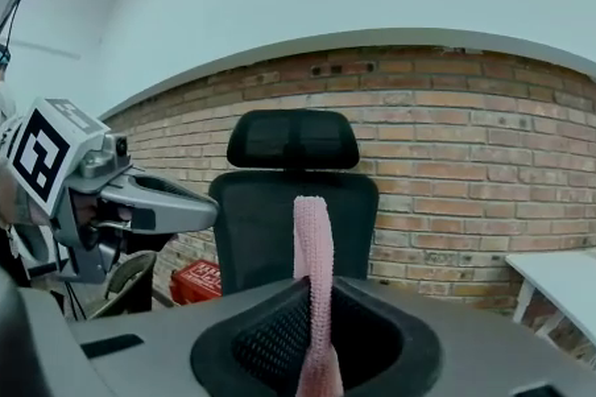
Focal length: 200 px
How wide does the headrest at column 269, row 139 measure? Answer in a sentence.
For the headrest at column 269, row 139, the width is 174 mm.
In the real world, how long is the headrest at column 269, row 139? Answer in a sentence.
The actual length of the headrest at column 269, row 139 is close to 349 mm.
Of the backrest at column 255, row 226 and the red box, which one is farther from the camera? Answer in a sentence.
Comparing how far the red box and the backrest at column 255, row 226 are from the camera, the farther is the red box.
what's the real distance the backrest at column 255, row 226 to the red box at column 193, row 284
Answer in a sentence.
The straight-line distance between the backrest at column 255, row 226 and the red box at column 193, row 284 is 487 mm.
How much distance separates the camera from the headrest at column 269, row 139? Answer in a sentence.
The headrest at column 269, row 139 appears at a camera distance of 552 mm.
